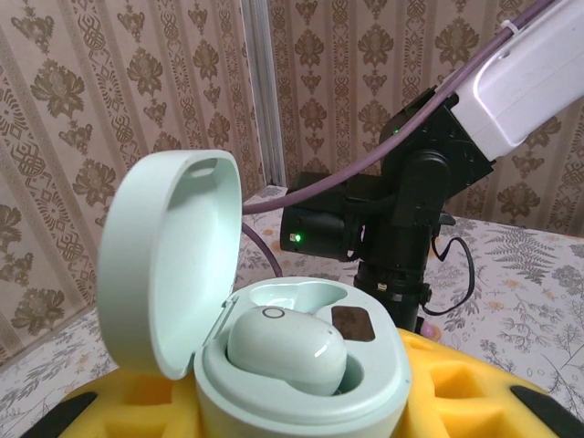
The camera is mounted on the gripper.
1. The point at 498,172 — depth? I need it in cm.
64.6 cm or so.
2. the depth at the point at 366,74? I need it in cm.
69.0 cm or so.
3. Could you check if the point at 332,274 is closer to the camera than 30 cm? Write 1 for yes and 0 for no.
0
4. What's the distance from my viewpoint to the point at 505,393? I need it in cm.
It's 6.2 cm away.
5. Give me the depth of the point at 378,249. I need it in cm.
29.2 cm or so.
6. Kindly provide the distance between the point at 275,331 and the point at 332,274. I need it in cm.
About 48.8 cm.
